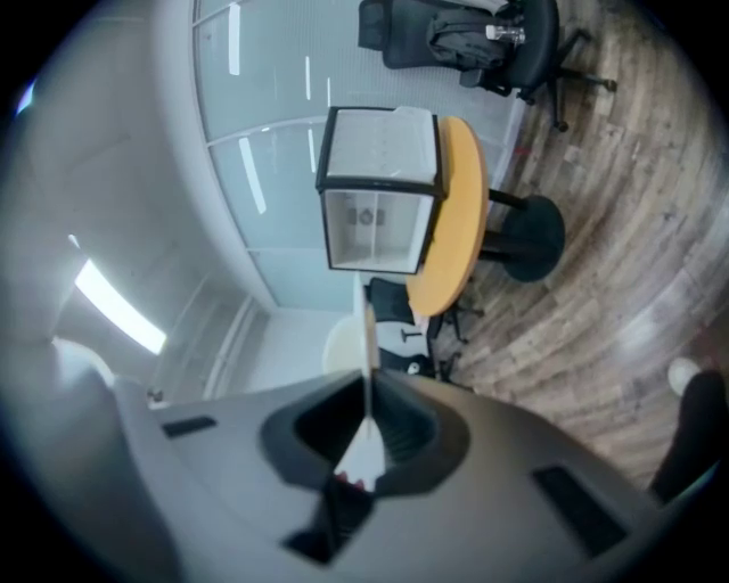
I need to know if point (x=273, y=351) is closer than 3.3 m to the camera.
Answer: Yes.
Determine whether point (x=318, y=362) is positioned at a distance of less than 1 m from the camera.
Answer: No.
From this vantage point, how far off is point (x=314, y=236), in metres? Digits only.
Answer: 1.49
